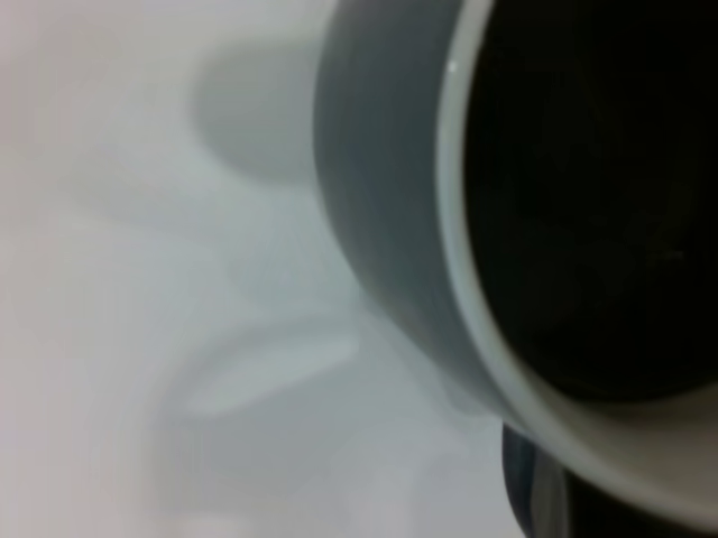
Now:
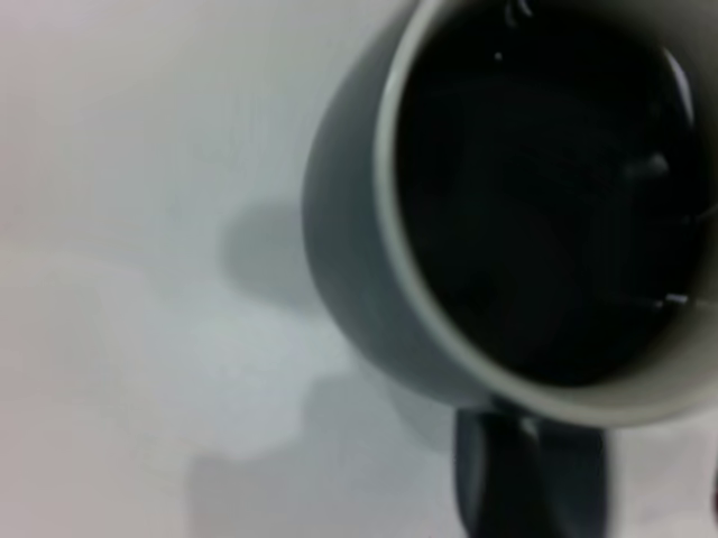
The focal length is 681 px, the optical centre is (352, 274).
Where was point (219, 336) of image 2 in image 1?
out of view
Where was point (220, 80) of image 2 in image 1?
out of view
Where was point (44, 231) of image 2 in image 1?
out of view
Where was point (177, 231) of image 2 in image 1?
out of view
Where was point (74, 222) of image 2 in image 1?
out of view
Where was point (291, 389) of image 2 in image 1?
out of view
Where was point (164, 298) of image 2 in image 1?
out of view
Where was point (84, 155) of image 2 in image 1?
out of view
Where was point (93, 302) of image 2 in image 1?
out of view
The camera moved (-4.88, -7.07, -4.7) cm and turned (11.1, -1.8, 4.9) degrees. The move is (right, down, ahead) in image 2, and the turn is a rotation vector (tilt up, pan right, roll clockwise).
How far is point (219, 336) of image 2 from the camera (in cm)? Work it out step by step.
Same point in image 1: out of view, so can't triangulate
Depth: about 18.4 cm
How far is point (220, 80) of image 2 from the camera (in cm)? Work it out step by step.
Same point in image 1: out of view, so can't triangulate
Depth: about 18.8 cm
